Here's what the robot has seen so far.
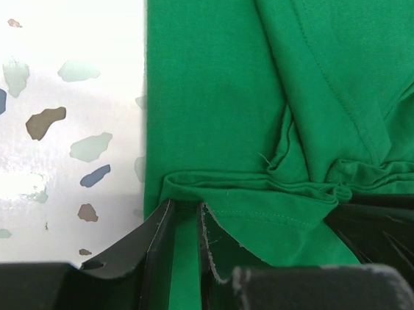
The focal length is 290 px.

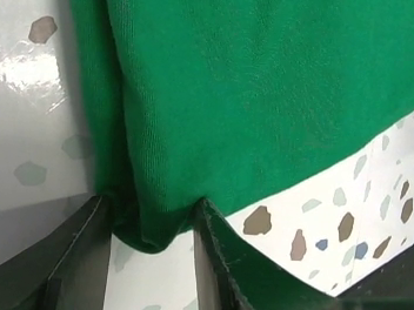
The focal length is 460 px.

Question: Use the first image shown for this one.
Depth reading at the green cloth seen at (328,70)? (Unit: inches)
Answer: 6.3 inches.

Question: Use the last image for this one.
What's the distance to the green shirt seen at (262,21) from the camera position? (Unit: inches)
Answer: 6.3 inches.

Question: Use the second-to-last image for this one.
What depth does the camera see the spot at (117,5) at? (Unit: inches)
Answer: 5.0 inches.

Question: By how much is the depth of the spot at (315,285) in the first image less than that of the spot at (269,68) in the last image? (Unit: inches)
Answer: 5.4 inches.

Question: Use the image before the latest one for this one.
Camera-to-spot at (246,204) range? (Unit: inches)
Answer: 6.4 inches.

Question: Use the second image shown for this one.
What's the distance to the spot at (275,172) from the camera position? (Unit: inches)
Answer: 7.5 inches.

